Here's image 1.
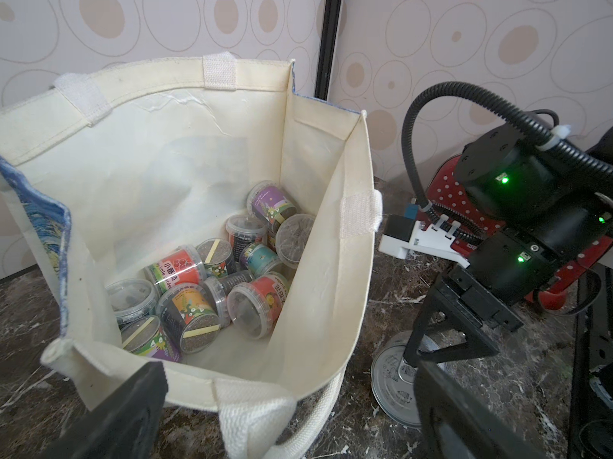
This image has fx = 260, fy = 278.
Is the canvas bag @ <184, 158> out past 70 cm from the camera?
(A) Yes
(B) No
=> B
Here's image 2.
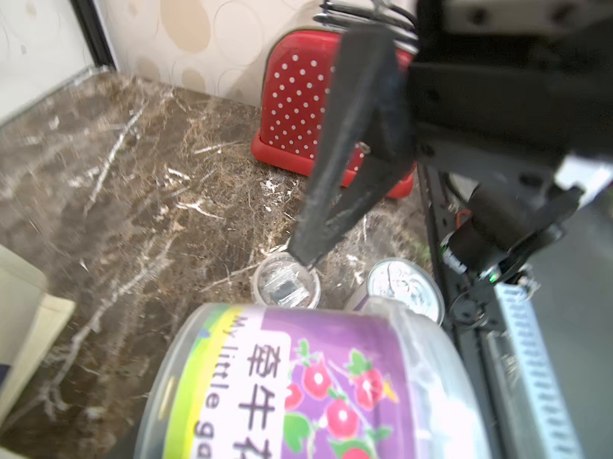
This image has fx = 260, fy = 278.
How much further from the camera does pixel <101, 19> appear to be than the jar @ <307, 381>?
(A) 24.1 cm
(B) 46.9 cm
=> B
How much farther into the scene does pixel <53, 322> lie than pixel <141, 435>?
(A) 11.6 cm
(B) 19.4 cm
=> B
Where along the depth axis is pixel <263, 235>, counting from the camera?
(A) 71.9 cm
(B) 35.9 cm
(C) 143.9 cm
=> B
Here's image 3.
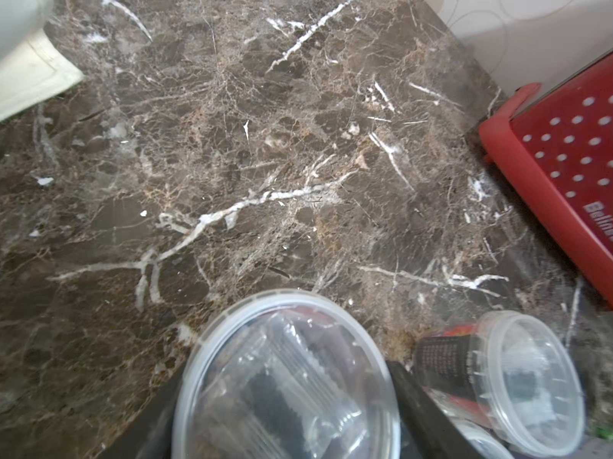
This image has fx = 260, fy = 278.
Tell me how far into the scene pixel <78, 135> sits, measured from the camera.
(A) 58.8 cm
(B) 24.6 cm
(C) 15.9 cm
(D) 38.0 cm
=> C
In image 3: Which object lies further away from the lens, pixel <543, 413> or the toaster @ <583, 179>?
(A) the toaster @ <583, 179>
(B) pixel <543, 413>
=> A
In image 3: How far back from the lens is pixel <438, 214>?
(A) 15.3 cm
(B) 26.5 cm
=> B
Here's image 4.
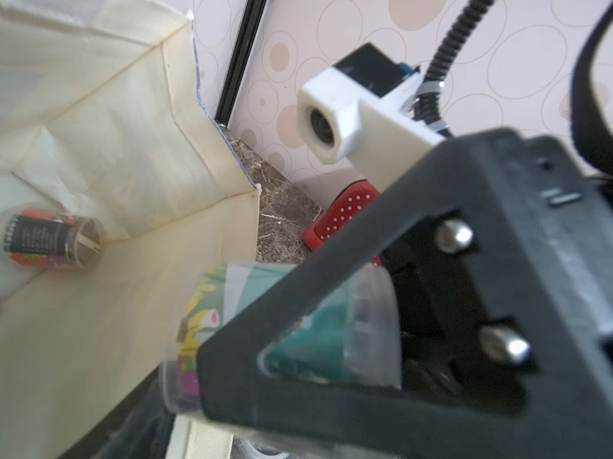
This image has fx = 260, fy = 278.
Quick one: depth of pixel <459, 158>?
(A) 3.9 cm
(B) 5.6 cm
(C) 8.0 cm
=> B
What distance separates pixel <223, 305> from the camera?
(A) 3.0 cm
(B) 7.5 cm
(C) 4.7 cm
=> B
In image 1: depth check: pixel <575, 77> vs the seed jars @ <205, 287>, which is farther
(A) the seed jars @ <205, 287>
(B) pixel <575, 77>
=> B
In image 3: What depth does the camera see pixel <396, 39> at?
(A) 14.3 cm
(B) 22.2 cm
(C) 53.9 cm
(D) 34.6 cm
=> D
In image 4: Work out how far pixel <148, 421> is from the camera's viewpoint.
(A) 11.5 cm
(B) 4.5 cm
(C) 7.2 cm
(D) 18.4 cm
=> C
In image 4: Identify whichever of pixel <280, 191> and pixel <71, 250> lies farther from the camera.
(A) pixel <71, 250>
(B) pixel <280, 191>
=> B
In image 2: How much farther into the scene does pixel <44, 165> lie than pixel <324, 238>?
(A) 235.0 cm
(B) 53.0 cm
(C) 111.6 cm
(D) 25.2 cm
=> D
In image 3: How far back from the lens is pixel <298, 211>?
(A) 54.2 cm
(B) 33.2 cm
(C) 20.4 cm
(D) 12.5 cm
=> C
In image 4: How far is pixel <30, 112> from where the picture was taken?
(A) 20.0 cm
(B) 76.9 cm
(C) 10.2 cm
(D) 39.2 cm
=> A
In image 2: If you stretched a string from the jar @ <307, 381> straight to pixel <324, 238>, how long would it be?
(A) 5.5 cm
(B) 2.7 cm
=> A
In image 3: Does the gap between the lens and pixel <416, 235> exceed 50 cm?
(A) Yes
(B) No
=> B
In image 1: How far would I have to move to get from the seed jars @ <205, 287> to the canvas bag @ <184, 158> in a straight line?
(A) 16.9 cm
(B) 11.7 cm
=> A
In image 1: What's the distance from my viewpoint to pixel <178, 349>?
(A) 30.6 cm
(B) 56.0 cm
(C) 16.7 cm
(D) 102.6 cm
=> A
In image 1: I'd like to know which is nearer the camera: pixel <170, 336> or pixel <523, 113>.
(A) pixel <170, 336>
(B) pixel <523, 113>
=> B
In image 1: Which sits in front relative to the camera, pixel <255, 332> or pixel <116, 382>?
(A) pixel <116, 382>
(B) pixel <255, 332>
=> A
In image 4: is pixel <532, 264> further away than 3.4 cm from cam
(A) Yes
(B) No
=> A
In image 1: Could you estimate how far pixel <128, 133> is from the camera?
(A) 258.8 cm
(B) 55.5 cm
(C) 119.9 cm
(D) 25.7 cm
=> D
